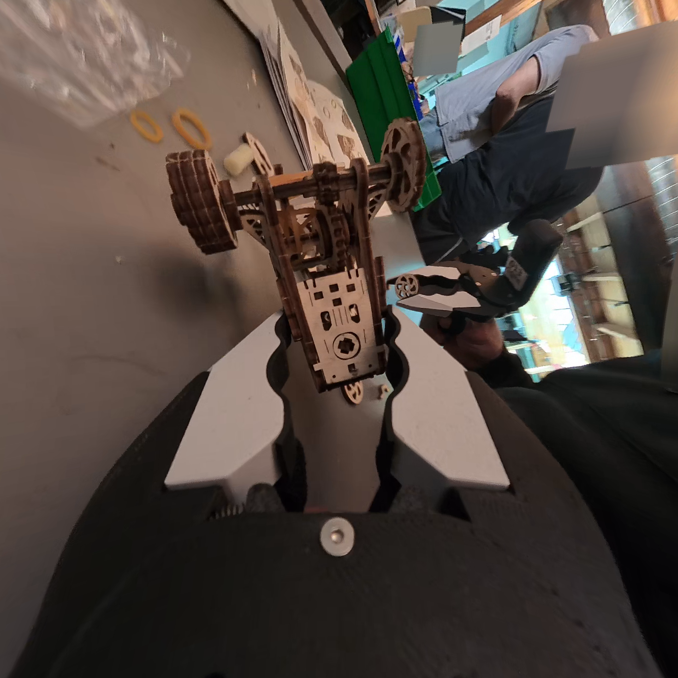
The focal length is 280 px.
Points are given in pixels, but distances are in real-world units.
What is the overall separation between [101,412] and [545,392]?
398 mm

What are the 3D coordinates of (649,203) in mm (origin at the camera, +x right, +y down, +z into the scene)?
(3375, -1473, 3095)

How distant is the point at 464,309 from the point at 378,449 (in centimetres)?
19.2

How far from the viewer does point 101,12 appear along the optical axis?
0.116 metres

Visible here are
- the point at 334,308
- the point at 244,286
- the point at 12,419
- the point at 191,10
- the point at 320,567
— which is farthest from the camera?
the point at 191,10

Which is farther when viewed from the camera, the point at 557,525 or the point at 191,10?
the point at 191,10

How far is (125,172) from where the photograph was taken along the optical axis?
11.2 cm

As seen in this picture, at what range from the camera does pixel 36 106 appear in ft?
0.301

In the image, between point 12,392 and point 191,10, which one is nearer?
point 12,392

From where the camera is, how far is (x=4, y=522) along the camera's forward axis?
0.064m

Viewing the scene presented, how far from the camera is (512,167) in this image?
1.275 m

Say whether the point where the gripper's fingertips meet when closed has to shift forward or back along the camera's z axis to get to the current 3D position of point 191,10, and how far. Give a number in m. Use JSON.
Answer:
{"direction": "forward", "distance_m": 0.028}

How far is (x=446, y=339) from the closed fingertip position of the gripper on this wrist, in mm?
285

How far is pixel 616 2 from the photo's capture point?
9.340ft

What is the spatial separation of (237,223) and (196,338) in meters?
0.050

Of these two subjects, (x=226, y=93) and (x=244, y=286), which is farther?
(x=226, y=93)

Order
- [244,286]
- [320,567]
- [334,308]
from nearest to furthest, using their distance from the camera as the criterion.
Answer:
[320,567] → [334,308] → [244,286]

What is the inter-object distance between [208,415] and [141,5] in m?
0.209

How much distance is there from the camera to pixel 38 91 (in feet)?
0.287

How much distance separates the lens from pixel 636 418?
0.790ft

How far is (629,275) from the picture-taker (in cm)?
337.1

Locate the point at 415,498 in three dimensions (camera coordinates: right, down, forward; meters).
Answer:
(0.016, 0.032, 0.058)

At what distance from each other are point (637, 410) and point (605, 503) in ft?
0.340

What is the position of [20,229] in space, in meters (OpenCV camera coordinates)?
(-0.090, -0.031, 0.080)

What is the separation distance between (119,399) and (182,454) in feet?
0.133

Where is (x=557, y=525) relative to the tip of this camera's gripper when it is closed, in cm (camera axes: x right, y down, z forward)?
(4.1, 5.1, -9.7)

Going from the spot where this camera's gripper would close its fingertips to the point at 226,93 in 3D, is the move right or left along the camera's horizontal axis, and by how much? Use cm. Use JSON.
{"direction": "left", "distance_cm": 7.5}
